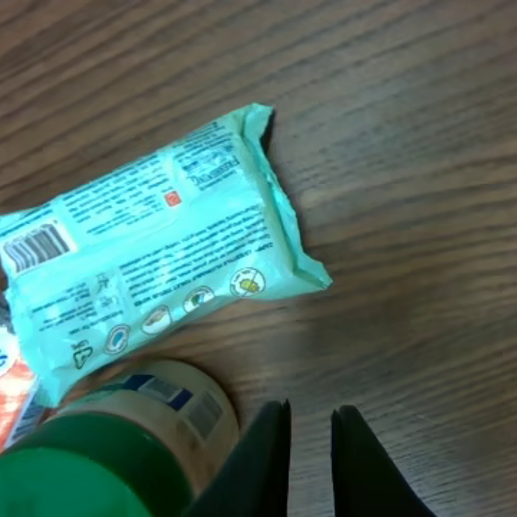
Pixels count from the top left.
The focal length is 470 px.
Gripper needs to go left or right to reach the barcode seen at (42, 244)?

left

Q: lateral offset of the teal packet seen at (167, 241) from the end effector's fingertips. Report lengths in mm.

57 millimeters to the left

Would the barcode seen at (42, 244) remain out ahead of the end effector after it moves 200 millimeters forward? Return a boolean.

false

